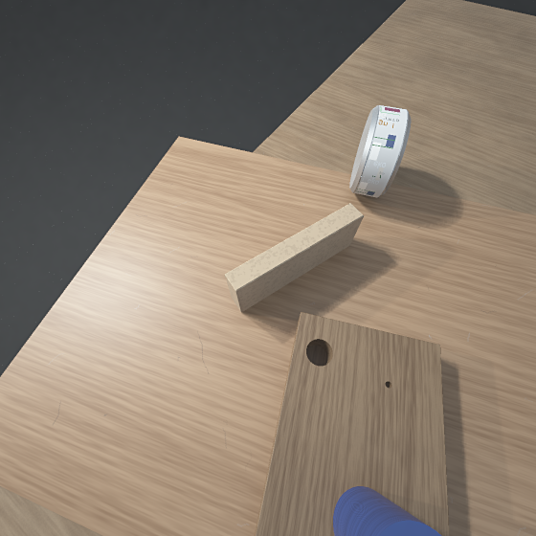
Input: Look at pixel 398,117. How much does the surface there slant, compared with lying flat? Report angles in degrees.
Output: roughly 1 degree
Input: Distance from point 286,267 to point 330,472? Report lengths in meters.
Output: roughly 0.143 metres
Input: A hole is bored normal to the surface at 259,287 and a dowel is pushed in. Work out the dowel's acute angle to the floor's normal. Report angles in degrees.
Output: roughly 90 degrees
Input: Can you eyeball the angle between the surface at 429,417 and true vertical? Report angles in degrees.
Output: roughly 90 degrees
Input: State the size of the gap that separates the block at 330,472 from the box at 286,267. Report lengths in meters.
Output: roughly 0.034 metres
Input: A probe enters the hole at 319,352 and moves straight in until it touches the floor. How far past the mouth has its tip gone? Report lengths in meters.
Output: roughly 0.021 metres
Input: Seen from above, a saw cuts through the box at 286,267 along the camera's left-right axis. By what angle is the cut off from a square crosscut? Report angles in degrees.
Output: roughly 56 degrees
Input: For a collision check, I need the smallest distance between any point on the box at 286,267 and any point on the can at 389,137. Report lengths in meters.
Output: roughly 0.037 metres
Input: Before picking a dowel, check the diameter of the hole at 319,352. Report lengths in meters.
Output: roughly 0.020 metres
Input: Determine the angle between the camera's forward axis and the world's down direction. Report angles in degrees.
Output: roughly 29 degrees
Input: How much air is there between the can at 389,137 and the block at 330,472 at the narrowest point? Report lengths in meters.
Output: roughly 0.140 metres
